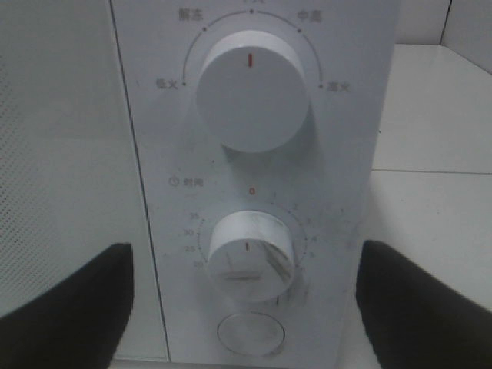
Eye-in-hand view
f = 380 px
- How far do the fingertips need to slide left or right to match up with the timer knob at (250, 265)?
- 0.1 inches right.
